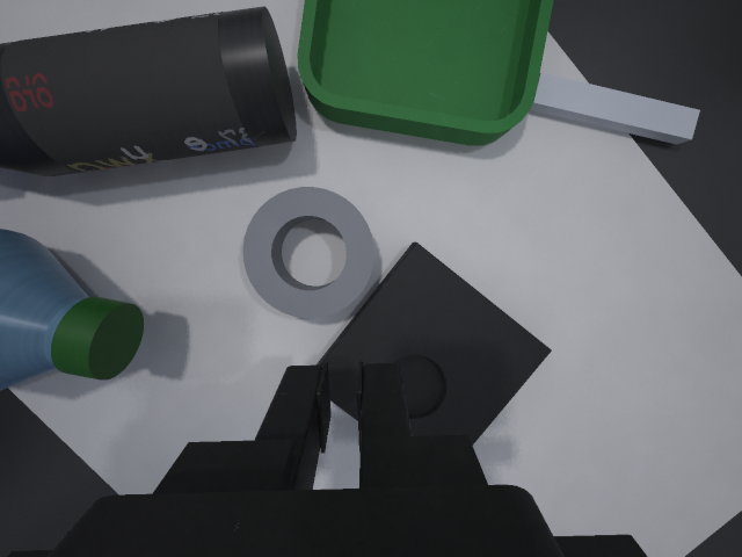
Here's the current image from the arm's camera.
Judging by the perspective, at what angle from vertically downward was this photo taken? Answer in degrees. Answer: 5
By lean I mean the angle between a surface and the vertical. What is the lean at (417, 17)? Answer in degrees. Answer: 90
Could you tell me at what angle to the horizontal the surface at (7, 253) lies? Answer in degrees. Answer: 79
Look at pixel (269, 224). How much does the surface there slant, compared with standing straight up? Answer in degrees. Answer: 90
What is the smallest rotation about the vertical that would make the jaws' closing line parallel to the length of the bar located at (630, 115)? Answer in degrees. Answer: 14
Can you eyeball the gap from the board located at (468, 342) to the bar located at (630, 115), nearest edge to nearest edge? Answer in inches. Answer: 3.2
